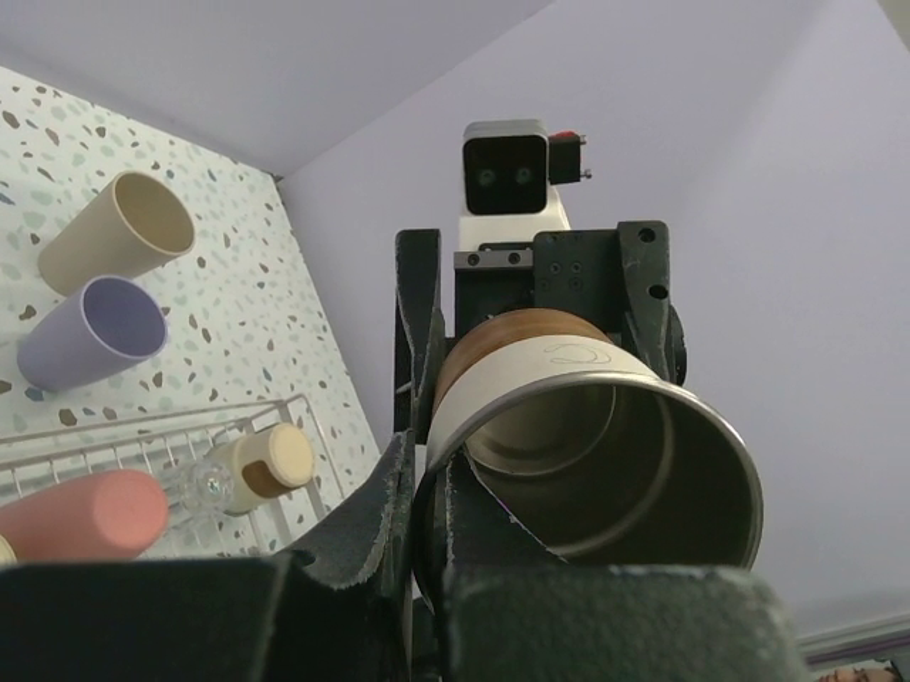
- Tell me how wide the lavender cup seen at (x=90, y=337) is. Answer in a sentence.
- I'd put it at 7.2 centimeters.
- What's the camera depth reading for the beige cup seen at (x=128, y=247)? Answer in a sentence.
- It's about 49.2 centimeters away.
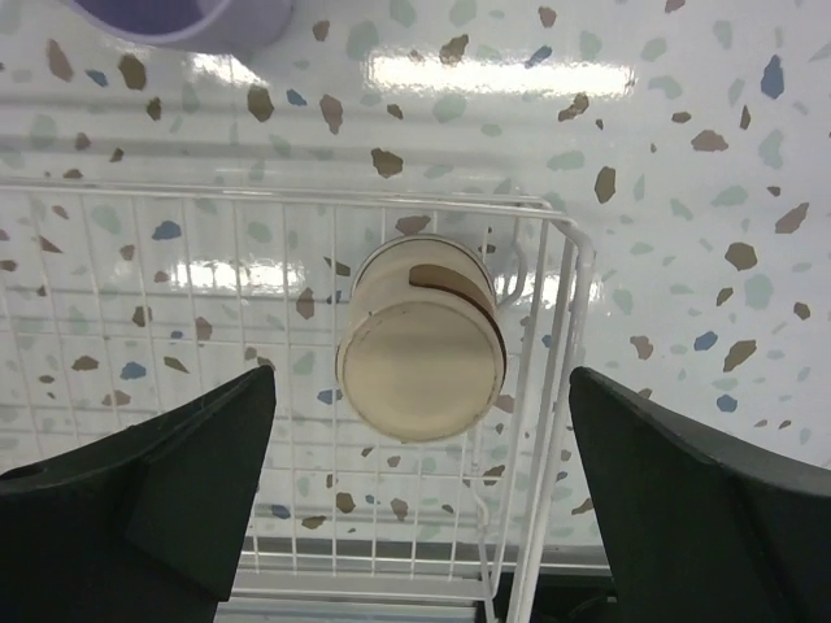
- Tell me how wide the beige cup is. Answer in a sentence.
- I'd put it at 6.0 centimeters.
- What's the camera depth reading for the beige cup? Answer in a sentence.
- It's about 19.3 centimeters away.
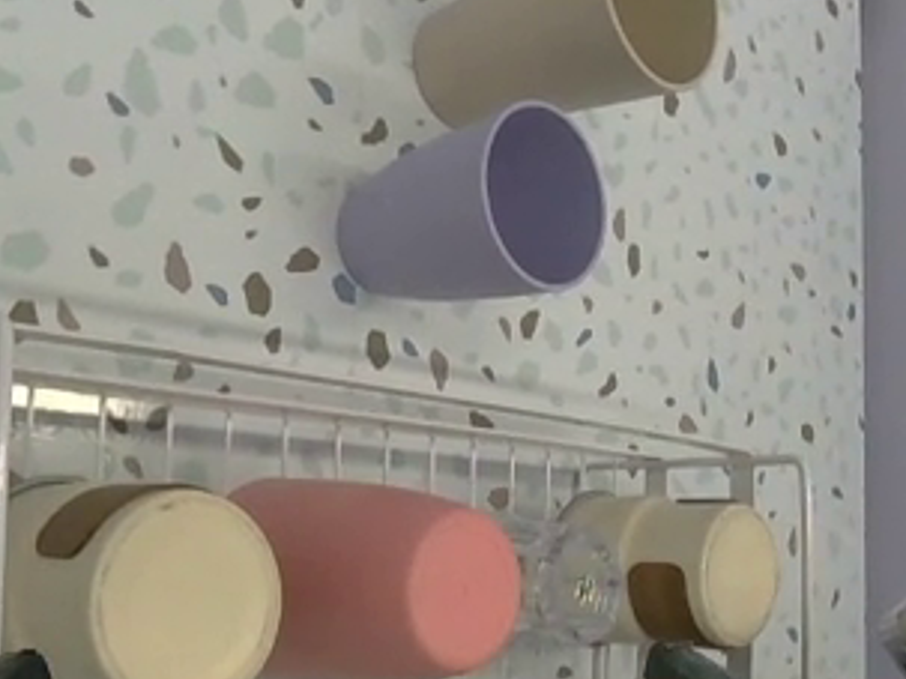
- What's the camera depth reading for the beige cup seen at (x=596, y=19)? Answer in a sentence.
- It's about 48.2 centimeters away.
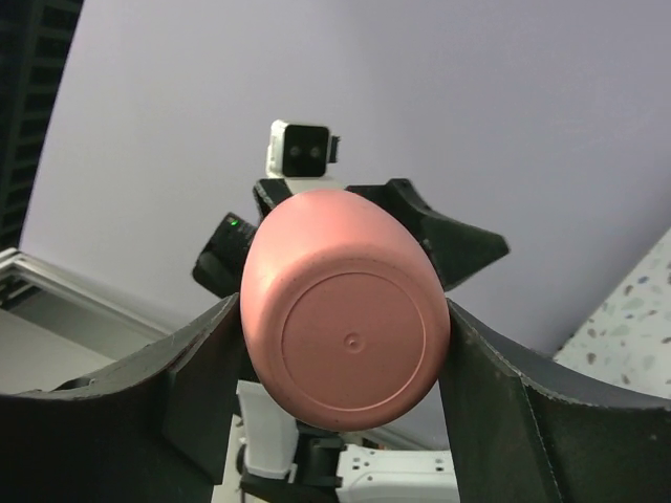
- What's the camera depth reading for the beige plastic tumbler? Answer in a sentence.
- It's about 11.1 centimeters away.
